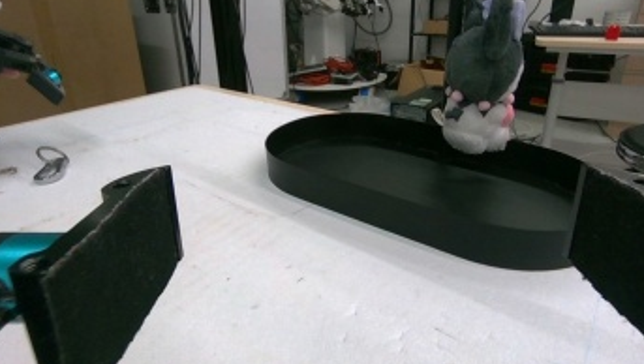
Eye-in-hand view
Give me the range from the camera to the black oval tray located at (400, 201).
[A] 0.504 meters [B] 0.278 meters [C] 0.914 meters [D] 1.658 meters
B
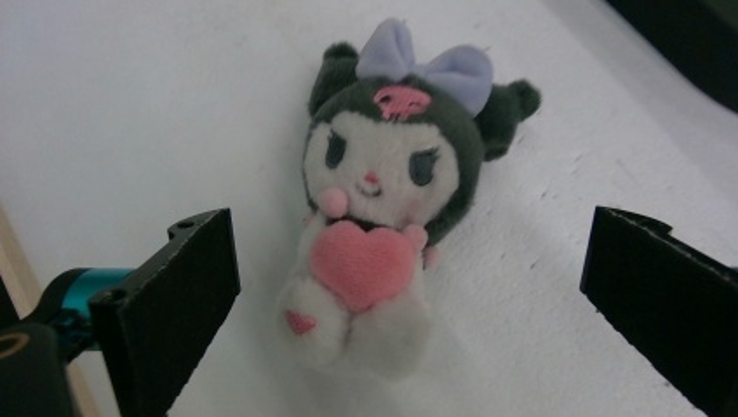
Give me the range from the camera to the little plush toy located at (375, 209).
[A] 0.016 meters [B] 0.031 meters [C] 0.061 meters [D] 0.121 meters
D
